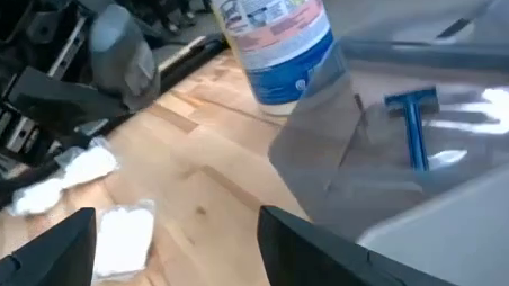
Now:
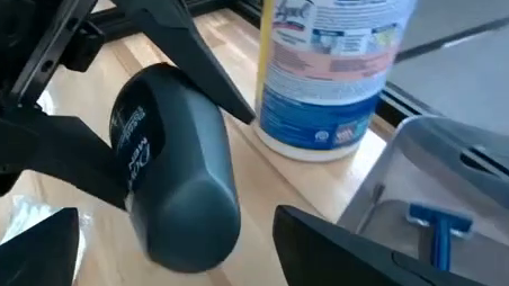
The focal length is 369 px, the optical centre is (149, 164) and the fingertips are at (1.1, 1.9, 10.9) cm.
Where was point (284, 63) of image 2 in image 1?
[245, 46]
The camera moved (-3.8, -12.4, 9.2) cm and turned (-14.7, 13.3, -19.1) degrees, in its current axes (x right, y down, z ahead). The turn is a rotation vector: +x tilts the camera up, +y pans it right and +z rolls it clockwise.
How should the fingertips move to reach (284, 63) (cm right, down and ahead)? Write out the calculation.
Same point in image 1: (245, 46)
Lens distortion: small
Without the rotation = (245, 46) rotated by (14.7, -13.3, 19.1) degrees = (215, -32)
Parallax in y = -32 − 63 = -95 px
Pixels from centre = -32 − 164 = -196 px
Depth = (focal length × move down − pixels from centre × move ahead) / parallax = (369 × (-12.4) − (-196) × 9.2) / (-95) = (-4575.6 − (-1803.2)) / (-95) = -2772.4 / (-95) = 29.2 cm
Right of the camera = (x − centre x) × depth / focal length = (284 − 149) × 29.2 / 369 = 10.7 cm
Down from the camera = (y − centre y) × depth / focal length = (63 − 164) × 29.2 / 369 = -8.0 cm
Offset = (right, down, depth) − fingertips = (10.7, -8.0, 29.2) − (1.1, 1.9, 10.9) = (9.6, -9.9, 18.3) cm
Between the fingers? no
